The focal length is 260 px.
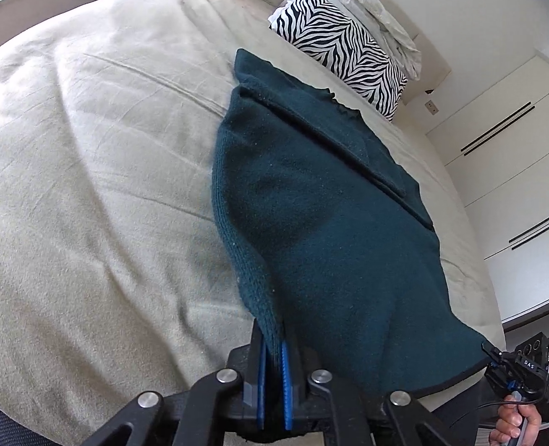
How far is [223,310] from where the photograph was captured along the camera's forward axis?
0.150 meters

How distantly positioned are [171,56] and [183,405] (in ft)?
1.142

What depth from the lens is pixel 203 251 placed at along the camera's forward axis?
6.45 inches

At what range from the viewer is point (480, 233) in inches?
61.36

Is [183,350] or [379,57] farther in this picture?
[379,57]

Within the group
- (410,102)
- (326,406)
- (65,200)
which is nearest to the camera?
(326,406)

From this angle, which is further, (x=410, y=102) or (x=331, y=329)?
(x=410, y=102)

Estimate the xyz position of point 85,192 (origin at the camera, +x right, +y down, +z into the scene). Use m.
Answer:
(-0.119, -0.023, 0.131)

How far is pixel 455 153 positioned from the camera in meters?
1.908

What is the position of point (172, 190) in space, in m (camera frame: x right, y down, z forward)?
(-0.072, -0.025, 0.172)

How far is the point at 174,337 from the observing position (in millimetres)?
122

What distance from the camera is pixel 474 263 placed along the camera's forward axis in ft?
2.316

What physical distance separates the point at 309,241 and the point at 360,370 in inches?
4.64

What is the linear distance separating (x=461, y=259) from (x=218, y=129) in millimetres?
719

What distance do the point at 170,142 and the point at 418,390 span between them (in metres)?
0.338

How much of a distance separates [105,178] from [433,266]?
475 millimetres

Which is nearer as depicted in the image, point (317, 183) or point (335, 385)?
point (335, 385)

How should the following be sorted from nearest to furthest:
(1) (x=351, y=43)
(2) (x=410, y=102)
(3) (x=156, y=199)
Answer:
1. (3) (x=156, y=199)
2. (1) (x=351, y=43)
3. (2) (x=410, y=102)

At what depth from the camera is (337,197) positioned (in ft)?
0.949

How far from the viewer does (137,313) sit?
0.118m

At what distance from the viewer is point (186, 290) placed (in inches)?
5.63

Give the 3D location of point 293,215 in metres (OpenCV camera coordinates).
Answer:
(0.016, -0.006, 0.224)

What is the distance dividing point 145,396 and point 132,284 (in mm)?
80
